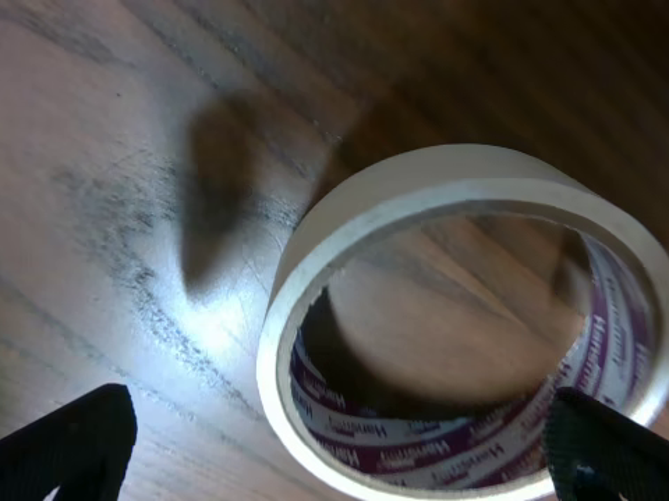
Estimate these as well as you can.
**Question:** Is the spot at pixel column 237, row 202 out past 20 cm from the camera?
[A] No
[B] Yes
**Answer:** [A]

**Question:** Which sits further from the lens, the spot at pixel column 456, row 206 or the spot at pixel column 262, row 203?
[A] the spot at pixel column 456, row 206
[B] the spot at pixel column 262, row 203
**Answer:** [B]

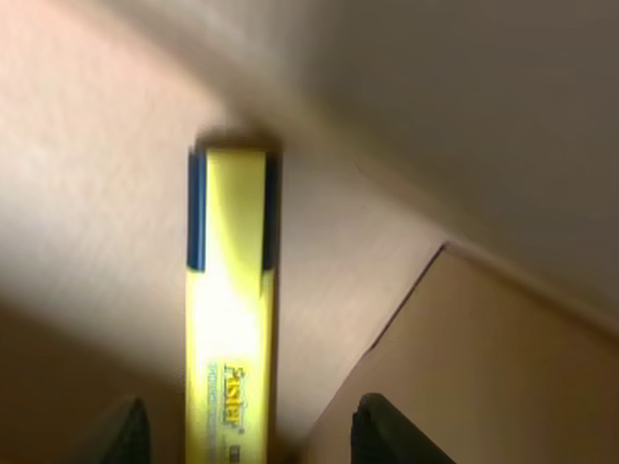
**Question:** Is the spot at pixel column 29, row 125 out past 30 cm from the camera?
[A] Yes
[B] No
**Answer:** [B]

**Question:** Which sits further from the lens, the spot at pixel column 117, row 17 or the spot at pixel column 383, row 292?
[A] the spot at pixel column 117, row 17
[B] the spot at pixel column 383, row 292
**Answer:** [B]

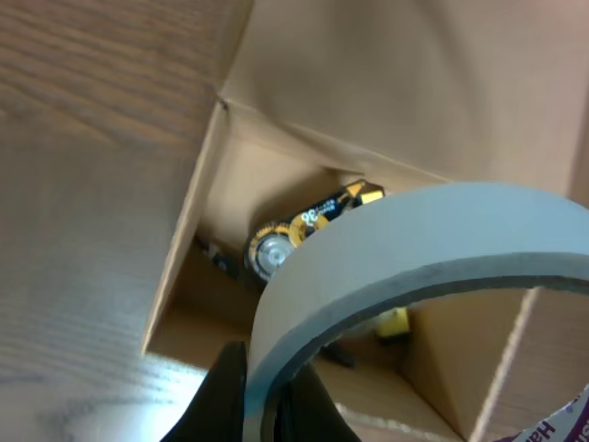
**Question:** Is the spot at pixel column 350, row 222 out past 13 cm from the camera?
[A] No
[B] Yes
**Answer:** [A]

**Question:** Which sits further from the lens, the spot at pixel column 493, row 192 or the spot at pixel column 22, row 69?
[A] the spot at pixel column 493, row 192
[B] the spot at pixel column 22, row 69
**Answer:** [B]

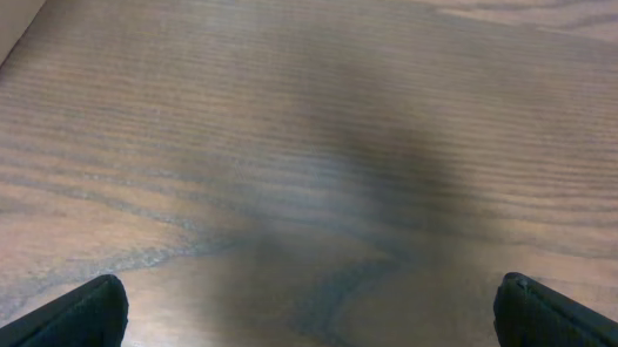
**Question:** Is the spot at pixel column 521, row 211 out past 30 cm from the camera?
[A] No
[B] Yes
**Answer:** [A]

**Question:** Which sits further from the lens, the spot at pixel column 217, row 291 or the spot at pixel column 557, row 170?
[A] the spot at pixel column 217, row 291
[B] the spot at pixel column 557, row 170
**Answer:** [B]

